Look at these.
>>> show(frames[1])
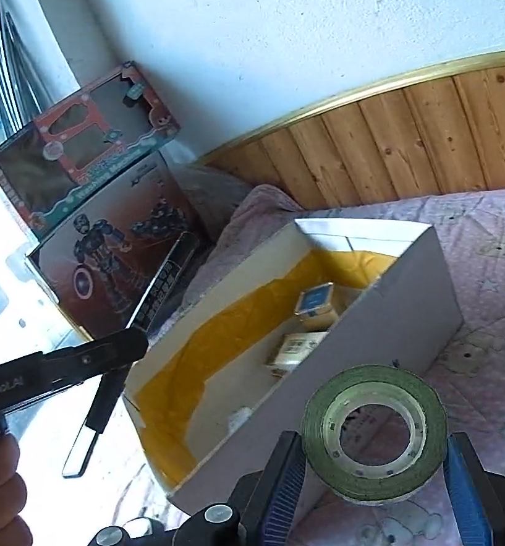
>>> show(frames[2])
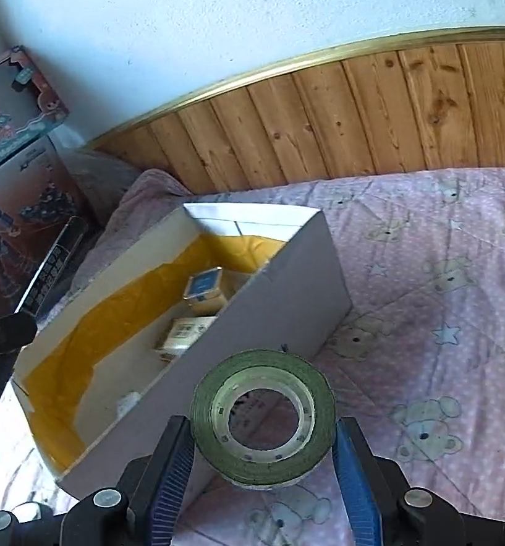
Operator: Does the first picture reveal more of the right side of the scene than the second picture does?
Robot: no
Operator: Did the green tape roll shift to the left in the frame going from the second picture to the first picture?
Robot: no
